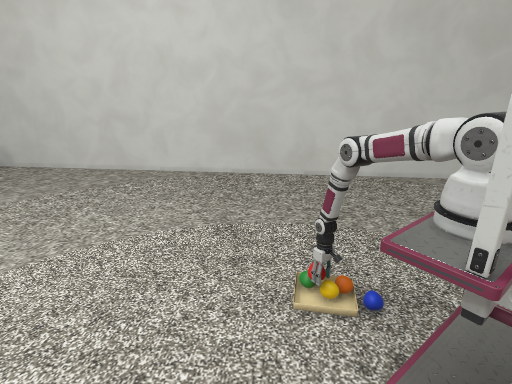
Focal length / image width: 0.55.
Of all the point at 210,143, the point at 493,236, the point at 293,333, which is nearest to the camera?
the point at 493,236

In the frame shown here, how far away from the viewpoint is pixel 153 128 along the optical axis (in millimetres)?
3201

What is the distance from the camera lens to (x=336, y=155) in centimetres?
300.7

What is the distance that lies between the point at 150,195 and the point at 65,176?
4.349 ft

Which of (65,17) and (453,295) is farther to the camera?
(65,17)

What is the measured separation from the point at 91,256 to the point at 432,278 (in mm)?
1783

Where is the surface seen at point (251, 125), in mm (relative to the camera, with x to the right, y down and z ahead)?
(-47, -698, 3033)

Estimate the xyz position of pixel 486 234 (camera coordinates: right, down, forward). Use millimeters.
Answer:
(373, 69, 468)

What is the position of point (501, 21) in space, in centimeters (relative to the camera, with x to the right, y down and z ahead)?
(207.1, -143.8, 243.9)

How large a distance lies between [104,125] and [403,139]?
131.46 inches

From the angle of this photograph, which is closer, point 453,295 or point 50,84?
point 453,295

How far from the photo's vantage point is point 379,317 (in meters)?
1.158

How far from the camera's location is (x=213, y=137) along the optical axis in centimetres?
313.5

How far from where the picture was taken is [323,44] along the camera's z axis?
268.9cm

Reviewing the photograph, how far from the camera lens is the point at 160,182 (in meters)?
2.915

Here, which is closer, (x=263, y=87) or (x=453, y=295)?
(x=453, y=295)

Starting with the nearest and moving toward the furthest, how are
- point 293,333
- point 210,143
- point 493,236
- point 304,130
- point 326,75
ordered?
1. point 493,236
2. point 293,333
3. point 326,75
4. point 304,130
5. point 210,143

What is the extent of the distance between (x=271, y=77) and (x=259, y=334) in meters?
2.428

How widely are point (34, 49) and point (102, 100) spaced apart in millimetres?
869

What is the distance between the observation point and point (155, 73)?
9.845 ft

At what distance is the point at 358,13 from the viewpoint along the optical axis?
2.568 m

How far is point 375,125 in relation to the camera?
2855mm

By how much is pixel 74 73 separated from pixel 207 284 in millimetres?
3008
